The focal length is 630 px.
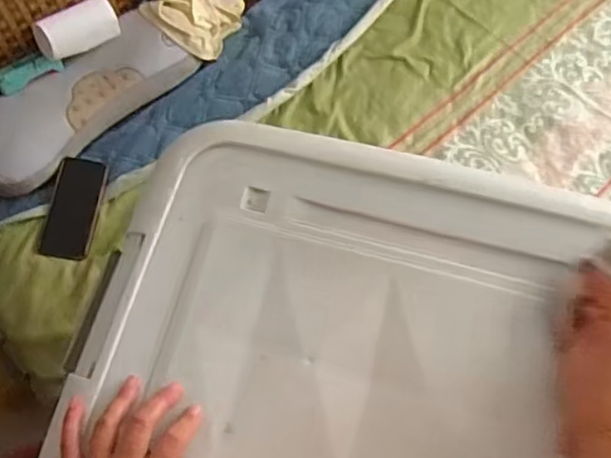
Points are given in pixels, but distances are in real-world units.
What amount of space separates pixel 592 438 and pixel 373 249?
219 millimetres

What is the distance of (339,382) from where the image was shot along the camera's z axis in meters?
0.550

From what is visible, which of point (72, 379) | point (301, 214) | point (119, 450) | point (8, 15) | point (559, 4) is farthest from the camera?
point (559, 4)

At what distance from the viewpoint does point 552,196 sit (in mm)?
620

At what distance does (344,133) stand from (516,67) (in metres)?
0.323

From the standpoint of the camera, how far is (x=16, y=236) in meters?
0.907

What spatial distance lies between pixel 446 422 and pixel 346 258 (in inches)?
6.26

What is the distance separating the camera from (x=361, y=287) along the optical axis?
57.8 cm

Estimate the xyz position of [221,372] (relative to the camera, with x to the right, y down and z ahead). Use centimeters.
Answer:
(-7.5, 12.7, 54.7)

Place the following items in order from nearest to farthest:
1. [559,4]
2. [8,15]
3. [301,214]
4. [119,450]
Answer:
1. [119,450]
2. [301,214]
3. [8,15]
4. [559,4]

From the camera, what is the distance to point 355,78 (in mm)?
1101

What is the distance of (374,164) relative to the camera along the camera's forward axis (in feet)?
2.052

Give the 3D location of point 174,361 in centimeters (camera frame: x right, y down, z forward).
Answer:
(-11.7, 11.8, 54.7)

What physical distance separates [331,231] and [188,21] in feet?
2.094

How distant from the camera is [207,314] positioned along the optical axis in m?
0.566

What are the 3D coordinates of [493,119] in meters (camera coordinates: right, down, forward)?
(0.304, -0.181, 1.089)

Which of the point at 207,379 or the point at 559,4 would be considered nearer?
the point at 207,379

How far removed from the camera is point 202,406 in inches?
20.85

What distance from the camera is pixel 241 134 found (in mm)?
629

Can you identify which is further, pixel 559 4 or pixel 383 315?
pixel 559 4

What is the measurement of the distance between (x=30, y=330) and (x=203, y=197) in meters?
0.430

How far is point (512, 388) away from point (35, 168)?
0.754 m
